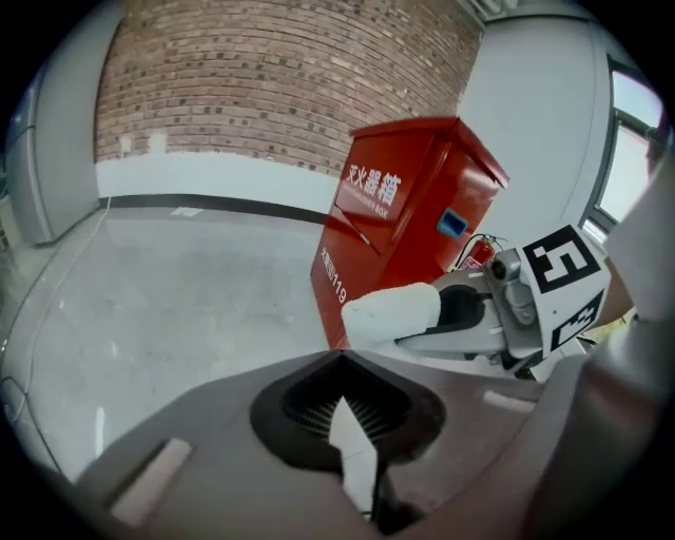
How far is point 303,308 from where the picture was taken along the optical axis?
50.7 cm

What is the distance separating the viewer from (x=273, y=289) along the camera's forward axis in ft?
1.74

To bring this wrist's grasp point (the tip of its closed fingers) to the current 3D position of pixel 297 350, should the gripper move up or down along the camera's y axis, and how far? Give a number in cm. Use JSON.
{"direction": "down", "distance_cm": 15.8}

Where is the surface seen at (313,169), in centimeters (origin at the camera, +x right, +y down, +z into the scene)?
(-17.0, -67.7, 94.2)

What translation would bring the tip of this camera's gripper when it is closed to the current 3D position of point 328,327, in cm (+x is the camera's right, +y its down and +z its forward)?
(-3.9, 10.4, 32.0)

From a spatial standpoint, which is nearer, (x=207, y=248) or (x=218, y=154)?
(x=207, y=248)

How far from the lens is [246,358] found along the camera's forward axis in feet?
1.07

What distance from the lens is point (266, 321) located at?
42.7cm

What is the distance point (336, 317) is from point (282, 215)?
89.9 centimetres

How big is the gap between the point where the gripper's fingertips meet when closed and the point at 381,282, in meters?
0.16

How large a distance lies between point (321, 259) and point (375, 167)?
0.33 m

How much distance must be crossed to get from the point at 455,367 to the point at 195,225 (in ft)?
4.50

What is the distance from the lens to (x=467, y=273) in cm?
14.3

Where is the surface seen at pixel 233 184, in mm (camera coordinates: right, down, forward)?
(-662, -547, 814)

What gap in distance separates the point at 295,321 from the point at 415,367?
0.44 m

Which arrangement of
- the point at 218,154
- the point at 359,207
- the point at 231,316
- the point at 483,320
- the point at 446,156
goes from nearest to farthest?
1. the point at 483,320
2. the point at 446,156
3. the point at 359,207
4. the point at 231,316
5. the point at 218,154

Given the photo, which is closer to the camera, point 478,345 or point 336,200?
point 478,345

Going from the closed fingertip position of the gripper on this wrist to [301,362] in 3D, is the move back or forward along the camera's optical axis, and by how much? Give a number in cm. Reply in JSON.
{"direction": "back", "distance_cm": 2.9}

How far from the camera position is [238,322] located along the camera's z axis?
15.44 inches

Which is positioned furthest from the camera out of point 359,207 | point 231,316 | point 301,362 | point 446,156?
point 231,316

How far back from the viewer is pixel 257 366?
324 mm

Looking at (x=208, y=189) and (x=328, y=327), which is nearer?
(x=328, y=327)

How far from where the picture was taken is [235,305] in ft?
1.41

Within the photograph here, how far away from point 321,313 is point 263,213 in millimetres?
842

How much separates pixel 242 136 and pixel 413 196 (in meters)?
1.08

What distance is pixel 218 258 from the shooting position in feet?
1.79

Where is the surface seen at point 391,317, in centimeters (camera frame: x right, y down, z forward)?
(4.4, 3.9, 12.7)
